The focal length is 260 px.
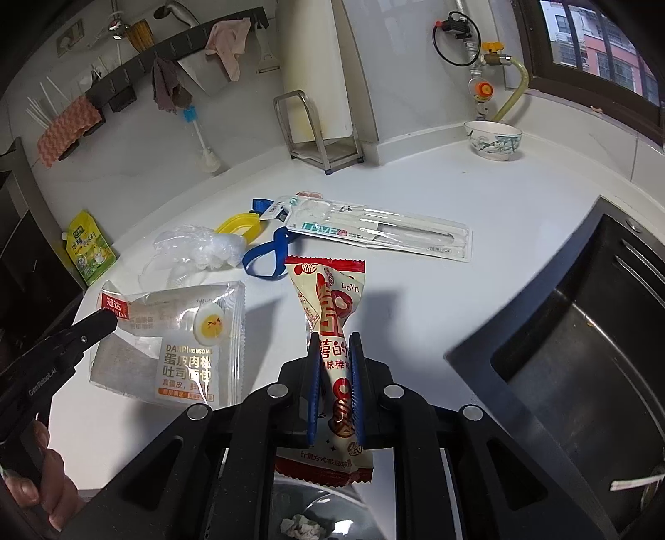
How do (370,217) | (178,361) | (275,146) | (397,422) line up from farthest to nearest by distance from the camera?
1. (275,146)
2. (370,217)
3. (178,361)
4. (397,422)

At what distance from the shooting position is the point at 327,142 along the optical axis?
39.7 centimetres

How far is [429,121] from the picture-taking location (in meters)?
0.407

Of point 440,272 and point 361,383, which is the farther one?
point 440,272

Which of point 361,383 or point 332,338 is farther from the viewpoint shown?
point 332,338

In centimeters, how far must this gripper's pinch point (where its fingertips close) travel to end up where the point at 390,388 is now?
5.4

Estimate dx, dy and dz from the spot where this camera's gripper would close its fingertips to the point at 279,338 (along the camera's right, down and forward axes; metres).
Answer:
(-0.046, 0.009, 0.076)

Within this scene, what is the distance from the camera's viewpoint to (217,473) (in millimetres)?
56

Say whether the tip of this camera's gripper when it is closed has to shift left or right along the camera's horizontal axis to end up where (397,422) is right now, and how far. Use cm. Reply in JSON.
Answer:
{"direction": "right", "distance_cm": 1.8}

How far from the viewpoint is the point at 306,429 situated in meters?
0.065

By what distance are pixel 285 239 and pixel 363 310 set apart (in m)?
0.118

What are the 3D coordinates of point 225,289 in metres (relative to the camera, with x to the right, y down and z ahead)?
(-0.075, 0.004, 0.168)

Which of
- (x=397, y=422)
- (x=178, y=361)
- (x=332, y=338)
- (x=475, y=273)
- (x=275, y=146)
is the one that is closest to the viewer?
(x=397, y=422)

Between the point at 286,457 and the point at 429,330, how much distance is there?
13.5 centimetres

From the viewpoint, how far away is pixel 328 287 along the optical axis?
5.26 inches

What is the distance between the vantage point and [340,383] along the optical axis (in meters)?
0.097

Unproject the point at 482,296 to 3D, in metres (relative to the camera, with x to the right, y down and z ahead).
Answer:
(0.121, 0.011, 0.184)

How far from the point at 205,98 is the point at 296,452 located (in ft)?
2.082

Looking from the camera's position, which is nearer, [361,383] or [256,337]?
[361,383]

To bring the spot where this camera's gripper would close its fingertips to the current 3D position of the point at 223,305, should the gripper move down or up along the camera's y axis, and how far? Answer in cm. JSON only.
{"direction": "up", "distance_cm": 2.2}

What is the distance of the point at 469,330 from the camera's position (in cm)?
16.7

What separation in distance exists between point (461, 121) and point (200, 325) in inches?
23.75

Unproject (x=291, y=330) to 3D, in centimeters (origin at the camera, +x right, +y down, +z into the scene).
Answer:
(-3.5, 3.9, 20.8)

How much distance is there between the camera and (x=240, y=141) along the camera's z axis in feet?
1.671

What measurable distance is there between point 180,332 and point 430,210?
0.284 m

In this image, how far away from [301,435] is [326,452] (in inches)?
1.07

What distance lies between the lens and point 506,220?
0.788ft
